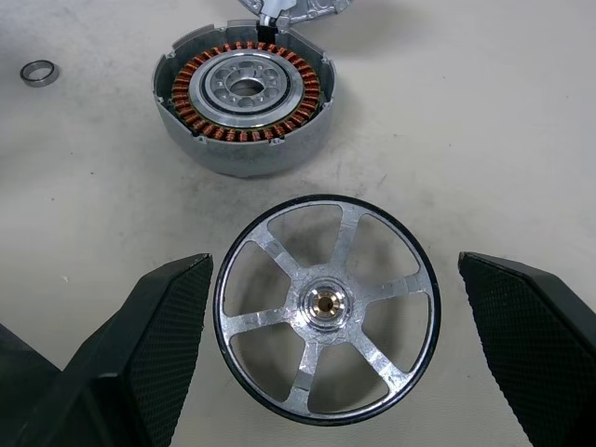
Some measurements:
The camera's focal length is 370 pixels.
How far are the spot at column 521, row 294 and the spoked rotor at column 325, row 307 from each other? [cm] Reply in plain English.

As the crow flies, the spot at column 521, row 294 to the spoked rotor at column 325, row 307 is 7.0 cm.

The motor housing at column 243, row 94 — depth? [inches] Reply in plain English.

The motor housing at column 243, row 94 appears at a camera distance of 7.7 in.

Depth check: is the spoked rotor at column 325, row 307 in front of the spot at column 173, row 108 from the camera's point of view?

Yes

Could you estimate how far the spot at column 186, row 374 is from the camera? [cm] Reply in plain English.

The spot at column 186, row 374 appears at a camera distance of 8.1 cm.

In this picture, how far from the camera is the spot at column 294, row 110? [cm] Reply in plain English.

From where the picture was taken, the spot at column 294, row 110 is about 18.7 cm away.

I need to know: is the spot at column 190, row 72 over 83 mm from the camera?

Yes

